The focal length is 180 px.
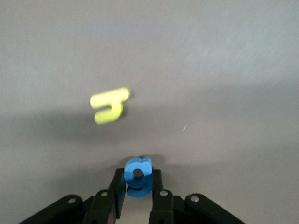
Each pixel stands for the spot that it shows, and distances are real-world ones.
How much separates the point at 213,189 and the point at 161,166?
53 millimetres

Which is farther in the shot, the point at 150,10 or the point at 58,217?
the point at 150,10

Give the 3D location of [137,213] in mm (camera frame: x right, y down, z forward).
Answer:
(-13, 98, 174)

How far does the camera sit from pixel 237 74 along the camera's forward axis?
0.154 meters

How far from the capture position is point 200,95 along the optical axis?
0.518 feet

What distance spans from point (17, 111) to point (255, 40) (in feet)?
0.720

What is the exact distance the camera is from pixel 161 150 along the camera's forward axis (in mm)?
166

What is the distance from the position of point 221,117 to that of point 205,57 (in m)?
0.055

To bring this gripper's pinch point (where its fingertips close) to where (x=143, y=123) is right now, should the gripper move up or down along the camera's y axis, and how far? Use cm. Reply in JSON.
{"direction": "up", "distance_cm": 5.0}

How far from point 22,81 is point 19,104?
21 mm

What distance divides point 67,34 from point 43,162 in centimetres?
12.1

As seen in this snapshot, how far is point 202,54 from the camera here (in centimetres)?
15.3

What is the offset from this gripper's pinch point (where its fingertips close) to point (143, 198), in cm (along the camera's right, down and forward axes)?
(0.5, 2.2, 0.8)

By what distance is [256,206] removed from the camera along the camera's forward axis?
16.9cm

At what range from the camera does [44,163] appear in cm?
17.2

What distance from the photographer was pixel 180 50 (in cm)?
15.3

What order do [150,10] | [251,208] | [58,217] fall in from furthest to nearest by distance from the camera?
[251,208] → [150,10] → [58,217]

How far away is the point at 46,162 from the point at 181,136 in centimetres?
13.1

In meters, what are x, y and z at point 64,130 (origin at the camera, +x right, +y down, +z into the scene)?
(-0.080, 0.016, 0.167)

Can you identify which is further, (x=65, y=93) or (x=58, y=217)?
(x=65, y=93)

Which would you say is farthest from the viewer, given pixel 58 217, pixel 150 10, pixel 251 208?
pixel 251 208

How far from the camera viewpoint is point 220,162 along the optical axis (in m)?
0.165

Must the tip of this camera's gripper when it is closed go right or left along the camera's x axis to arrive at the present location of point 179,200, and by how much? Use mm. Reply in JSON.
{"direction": "right", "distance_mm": 30}

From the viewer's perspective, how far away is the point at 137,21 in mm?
151

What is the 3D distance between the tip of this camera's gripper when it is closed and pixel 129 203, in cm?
3.1

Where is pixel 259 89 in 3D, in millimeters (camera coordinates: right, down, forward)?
(94, -20, 155)
